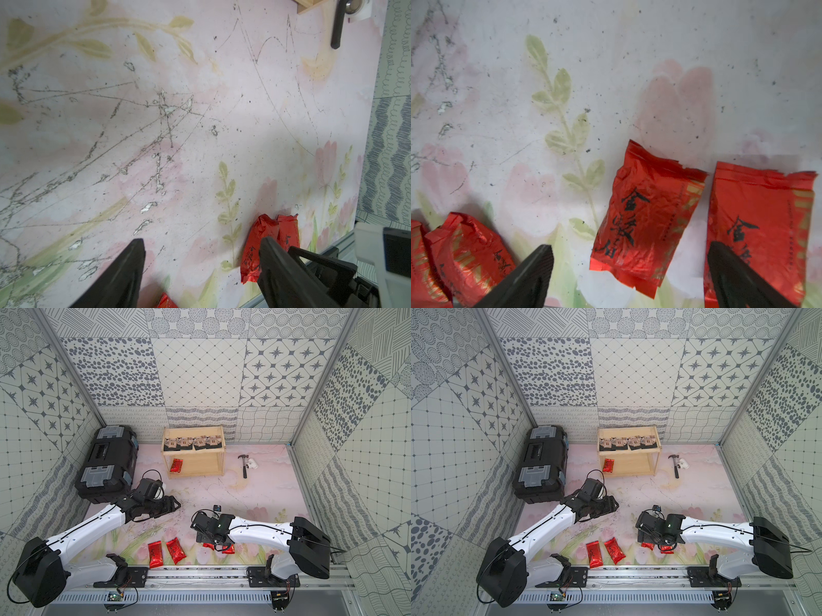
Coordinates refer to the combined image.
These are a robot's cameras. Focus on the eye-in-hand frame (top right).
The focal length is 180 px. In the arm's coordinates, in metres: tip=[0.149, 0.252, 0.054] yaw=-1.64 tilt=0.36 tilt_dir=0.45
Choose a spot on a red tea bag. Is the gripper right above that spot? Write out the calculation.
Red tea bag: pixel (644, 216)
Going straight down, the gripper lands at: (634, 234)
Offset right in the image ~ 0.005 m
Offset up in the image ~ 0.010 m
Image right, in the arm's axes = (cos(yaw), sin(yaw)) = (cos(-1.64), sin(-1.64)) = (-0.069, -0.998)
Image up, in the arm's axes = (-sin(yaw), cos(yaw)) = (0.998, -0.069)
Move = offset right * image right + offset up * image up = 0.005 * (-0.069, -0.998) + 0.010 * (0.998, -0.069) = (0.010, -0.006) m
Goal = tip + move = (0.149, 0.252) + (0.010, -0.006) = (0.159, 0.246) m
Length of the move = sqrt(0.010**2 + (-0.006)**2) = 0.012 m
Lined up (within 0.02 m)? 0.012 < 0.02, so yes
